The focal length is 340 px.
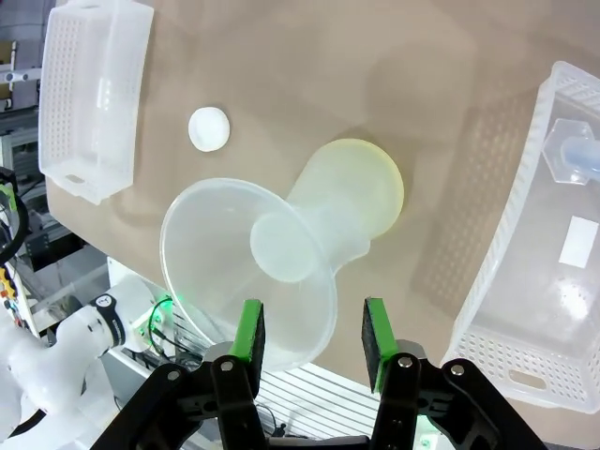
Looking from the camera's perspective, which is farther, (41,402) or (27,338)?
(27,338)

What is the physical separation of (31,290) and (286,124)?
199.2cm

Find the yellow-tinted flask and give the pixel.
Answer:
(364, 193)

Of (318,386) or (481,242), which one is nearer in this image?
(481,242)

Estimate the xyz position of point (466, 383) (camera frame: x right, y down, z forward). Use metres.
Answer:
(0.050, 0.047, 0.087)

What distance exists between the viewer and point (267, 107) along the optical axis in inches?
13.83

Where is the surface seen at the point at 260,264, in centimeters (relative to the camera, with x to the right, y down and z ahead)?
(-2.5, 2.2, 20.8)

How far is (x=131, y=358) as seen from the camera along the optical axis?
2.740 feet

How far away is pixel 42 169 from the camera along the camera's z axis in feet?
1.52

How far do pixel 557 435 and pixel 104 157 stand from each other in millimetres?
747

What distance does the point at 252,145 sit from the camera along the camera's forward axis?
1.224 ft

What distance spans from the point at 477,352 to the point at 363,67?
1.012 feet

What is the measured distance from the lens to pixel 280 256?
202mm

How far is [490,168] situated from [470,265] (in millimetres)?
101

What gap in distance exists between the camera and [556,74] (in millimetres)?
178

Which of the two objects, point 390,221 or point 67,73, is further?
point 67,73

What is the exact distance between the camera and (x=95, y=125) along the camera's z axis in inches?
18.98

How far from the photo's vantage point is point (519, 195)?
0.726 ft
